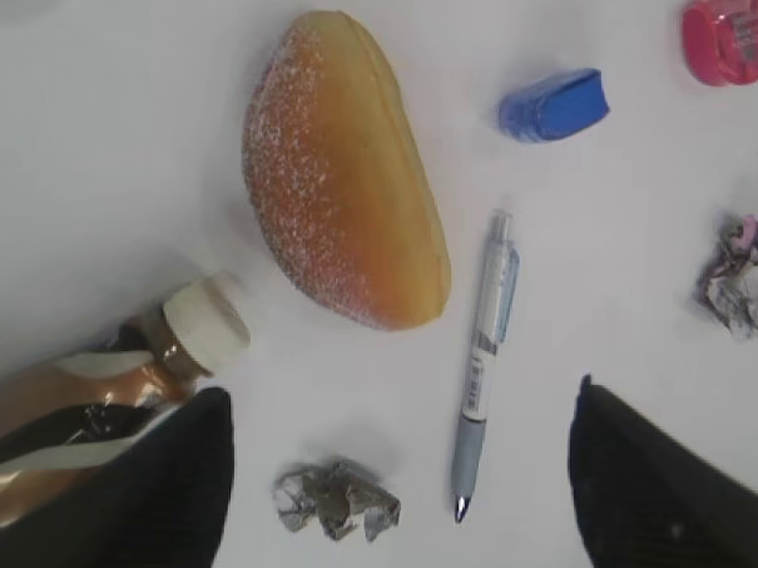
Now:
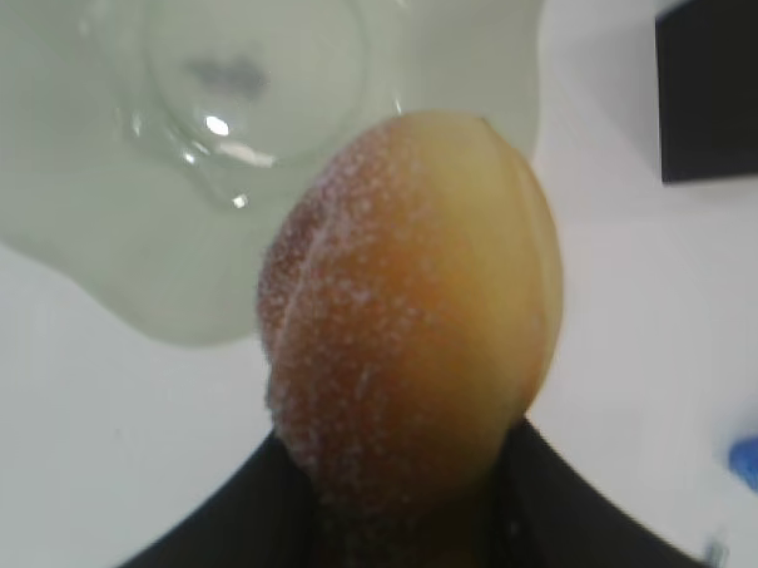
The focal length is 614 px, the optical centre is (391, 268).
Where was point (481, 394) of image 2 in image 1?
moved
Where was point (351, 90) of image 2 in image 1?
out of view
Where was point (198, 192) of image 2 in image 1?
out of view
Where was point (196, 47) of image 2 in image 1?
out of view
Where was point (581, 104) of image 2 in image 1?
out of view
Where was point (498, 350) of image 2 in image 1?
moved
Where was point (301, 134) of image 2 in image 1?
out of view
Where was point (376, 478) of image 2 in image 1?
moved
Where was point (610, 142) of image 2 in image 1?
out of view
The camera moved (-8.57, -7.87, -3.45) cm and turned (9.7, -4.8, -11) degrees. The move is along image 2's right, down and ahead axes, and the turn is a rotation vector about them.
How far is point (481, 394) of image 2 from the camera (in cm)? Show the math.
In image 1: it moved, so can't triangulate
Depth ≈ 8.3 cm
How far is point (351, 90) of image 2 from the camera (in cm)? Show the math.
In image 1: out of view, so can't triangulate
Depth ≈ 26.1 cm
